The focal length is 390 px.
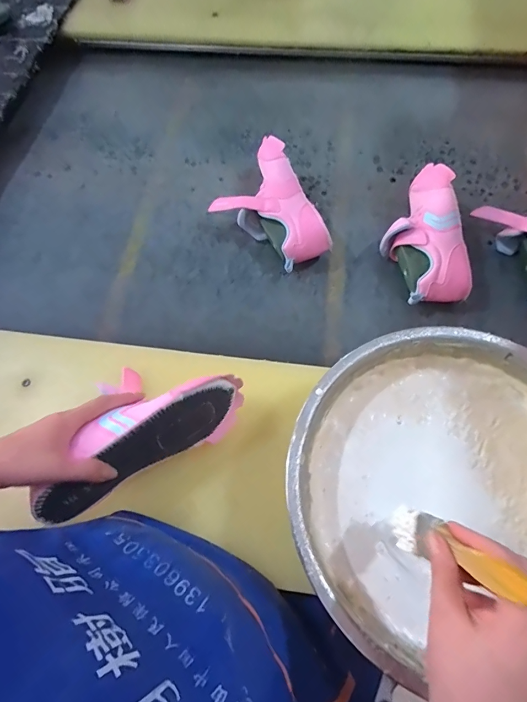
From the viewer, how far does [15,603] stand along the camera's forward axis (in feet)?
0.607

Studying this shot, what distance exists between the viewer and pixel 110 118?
2.659ft

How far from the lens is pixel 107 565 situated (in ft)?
0.976

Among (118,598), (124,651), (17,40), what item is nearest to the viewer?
(124,651)

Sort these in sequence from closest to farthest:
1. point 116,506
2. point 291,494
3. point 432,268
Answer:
point 291,494, point 116,506, point 432,268

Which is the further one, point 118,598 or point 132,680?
point 118,598

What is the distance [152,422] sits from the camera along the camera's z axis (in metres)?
0.409

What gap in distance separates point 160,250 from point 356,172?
1.307 ft

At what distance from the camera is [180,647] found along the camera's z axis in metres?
0.258

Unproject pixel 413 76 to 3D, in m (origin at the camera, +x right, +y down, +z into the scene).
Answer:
(0.327, -0.599, 0.843)

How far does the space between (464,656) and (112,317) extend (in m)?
0.583

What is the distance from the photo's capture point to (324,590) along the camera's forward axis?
33.9 centimetres

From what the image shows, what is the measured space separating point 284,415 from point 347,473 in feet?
0.367

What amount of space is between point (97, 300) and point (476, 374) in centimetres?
56.9

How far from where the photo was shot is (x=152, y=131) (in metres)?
0.804

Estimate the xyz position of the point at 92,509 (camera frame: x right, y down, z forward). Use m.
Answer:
(-0.188, 0.175, 0.426)

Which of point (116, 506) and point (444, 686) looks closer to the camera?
point (444, 686)

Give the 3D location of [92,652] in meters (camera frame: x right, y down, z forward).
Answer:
(-0.089, 0.157, 0.200)

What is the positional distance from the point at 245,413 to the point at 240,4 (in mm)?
976

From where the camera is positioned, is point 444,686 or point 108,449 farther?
point 108,449

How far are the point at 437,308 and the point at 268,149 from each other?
39.1 centimetres

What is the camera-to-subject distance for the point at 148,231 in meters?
0.692

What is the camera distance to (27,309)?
2.110 ft
